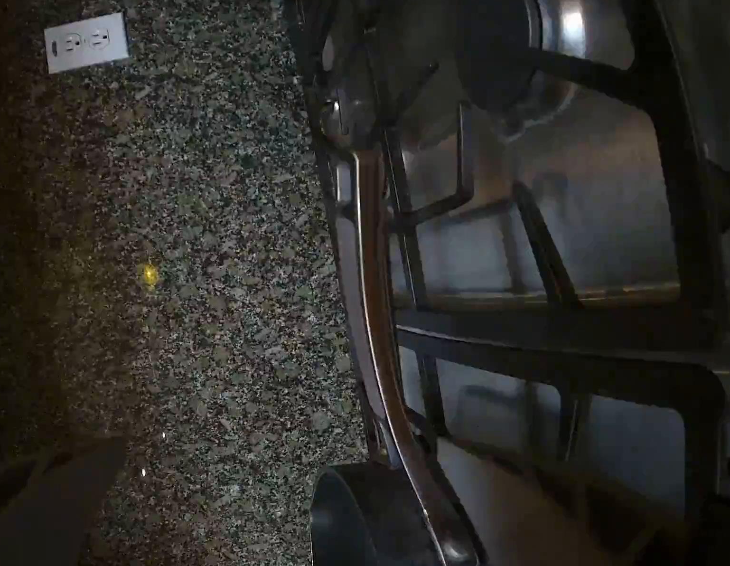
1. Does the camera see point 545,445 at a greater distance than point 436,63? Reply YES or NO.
NO
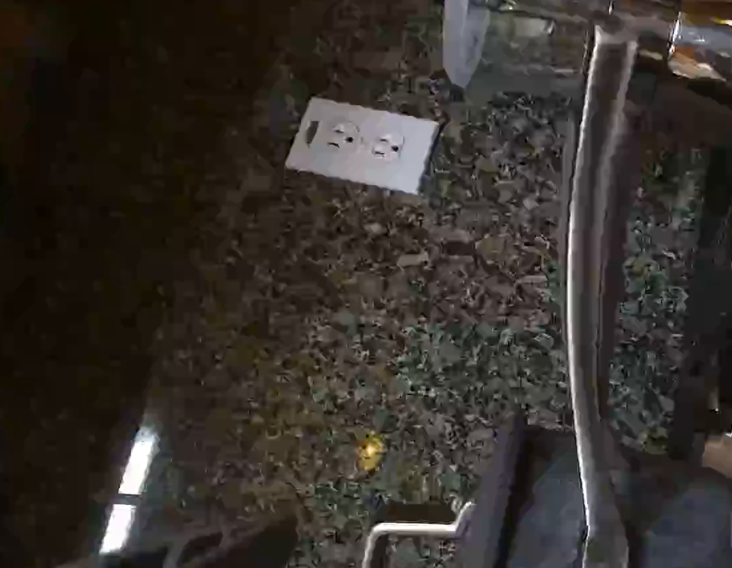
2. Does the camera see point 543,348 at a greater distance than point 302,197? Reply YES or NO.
NO
